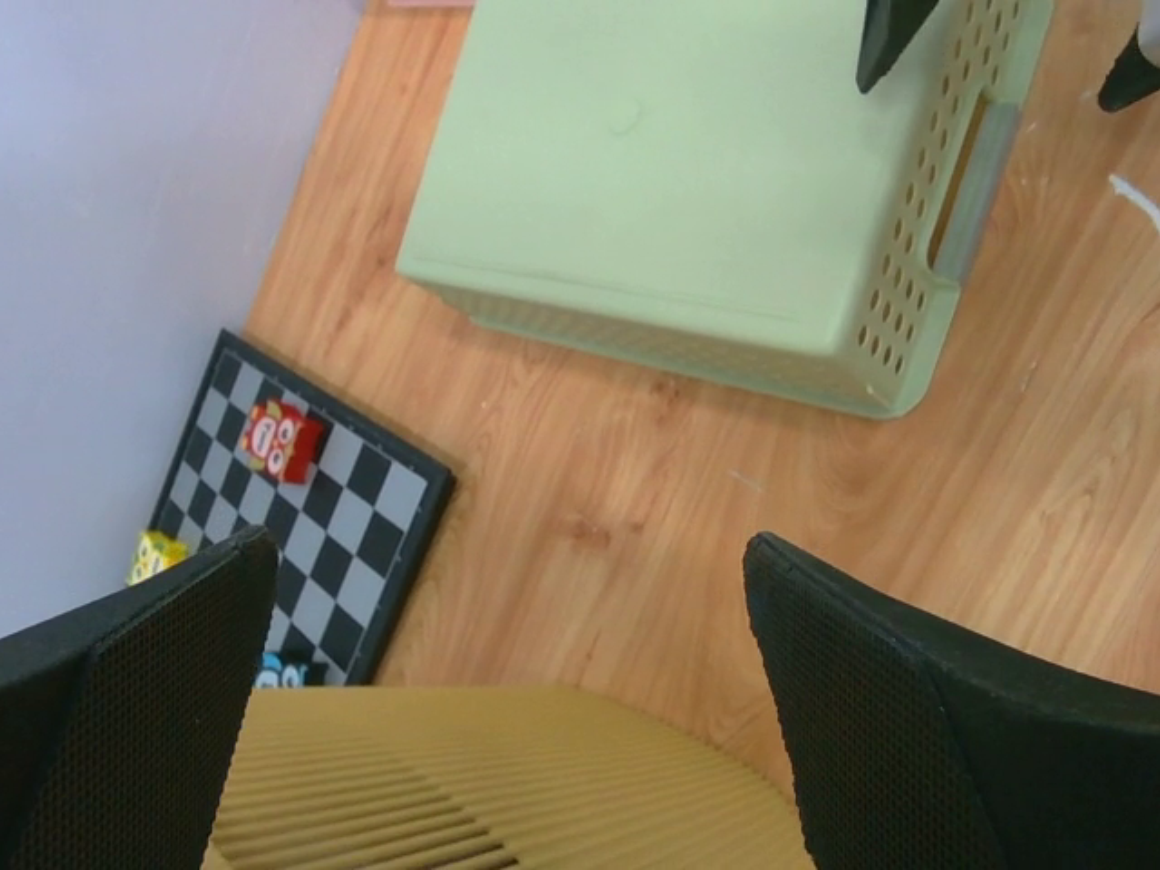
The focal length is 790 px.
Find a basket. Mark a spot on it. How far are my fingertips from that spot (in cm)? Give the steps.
Where the fingertips would meet: at (506, 540), depth ≈ 14.9 cm
Basket: at (696, 216), depth ≈ 34.0 cm
Ahead = object depth - fingertip depth = 34.0 - 14.9 = 19.1 cm
Right of the fingertips ≈ 8.2 cm
Down from the fingertips ≈ -11.7 cm
Straight-line distance = √(ahead² + right² + down²) = √(19.1² + 8.2² + (-11.7)²) = 23.9 cm
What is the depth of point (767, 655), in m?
0.135
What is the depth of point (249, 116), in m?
0.643
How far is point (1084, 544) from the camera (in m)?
0.304
